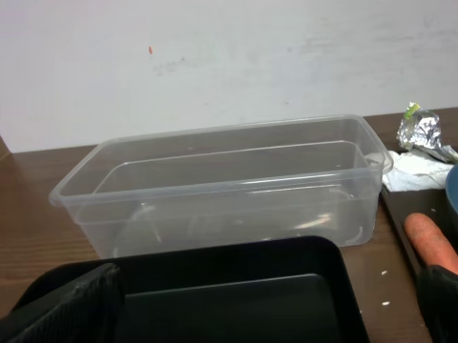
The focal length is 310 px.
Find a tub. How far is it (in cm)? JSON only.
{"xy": [223, 186], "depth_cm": 26.5}
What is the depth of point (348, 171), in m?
0.26
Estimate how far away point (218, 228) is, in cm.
29.6
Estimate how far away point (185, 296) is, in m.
0.28
